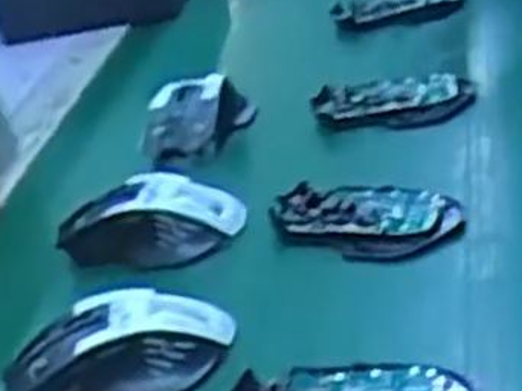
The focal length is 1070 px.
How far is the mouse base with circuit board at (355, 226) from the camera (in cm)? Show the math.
Edge pixels: (270, 218), (464, 227)
Physical span ≈ 11.7 cm
Span in pixels = √((464 - 270)² + (227 - 218)²) = 194 px
Depth = focal length × physical span / span in pixels = 1070 × 11.7 / 194 = 64.5 cm
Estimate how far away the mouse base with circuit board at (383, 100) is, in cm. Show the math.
Edge pixels: (312, 111), (475, 93)
Physical span ≈ 12.0 cm
Span in pixels = √((475 - 312)² + (111 - 93)²) = 164 px
Depth = focal length × physical span / span in pixels = 1070 × 12.0 / 164 = 78.3 cm
